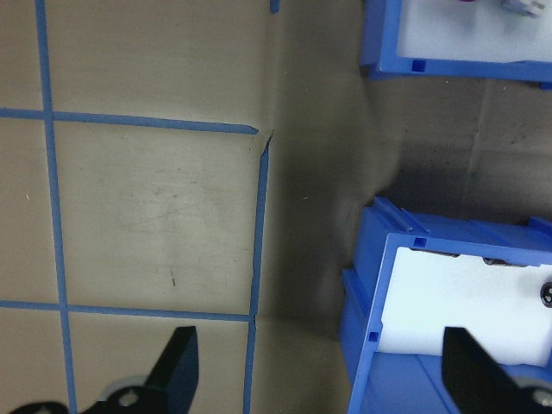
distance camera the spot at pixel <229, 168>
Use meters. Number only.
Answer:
0.460
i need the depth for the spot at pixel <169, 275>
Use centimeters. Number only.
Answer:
49.4
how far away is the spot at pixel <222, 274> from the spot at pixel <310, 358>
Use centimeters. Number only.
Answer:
16.4
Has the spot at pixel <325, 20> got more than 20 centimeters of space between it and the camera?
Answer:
Yes
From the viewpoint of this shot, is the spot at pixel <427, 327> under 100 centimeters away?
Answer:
Yes
